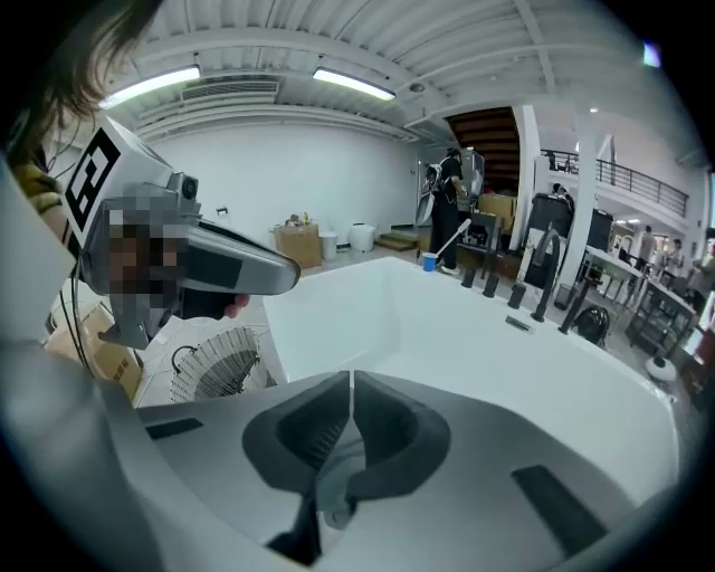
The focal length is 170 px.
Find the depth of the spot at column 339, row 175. About 2.89 meters.
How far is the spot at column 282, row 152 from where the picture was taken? About 2.24 meters.
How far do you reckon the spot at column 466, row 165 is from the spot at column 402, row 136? About 1.73 meters.
